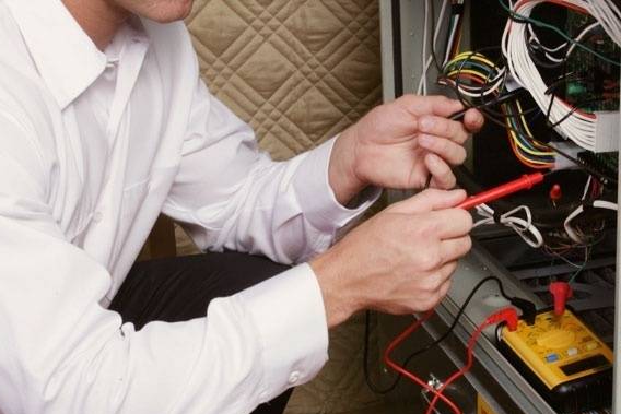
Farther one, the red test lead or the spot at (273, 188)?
The spot at (273, 188)

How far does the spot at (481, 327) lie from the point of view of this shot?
About 1.59 m

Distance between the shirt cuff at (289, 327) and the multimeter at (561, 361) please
About 0.28 m

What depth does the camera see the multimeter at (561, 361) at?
About 1.48 m

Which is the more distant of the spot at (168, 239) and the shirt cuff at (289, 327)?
The spot at (168, 239)

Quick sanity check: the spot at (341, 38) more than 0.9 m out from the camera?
Yes

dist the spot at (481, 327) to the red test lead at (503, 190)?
About 0.18 m

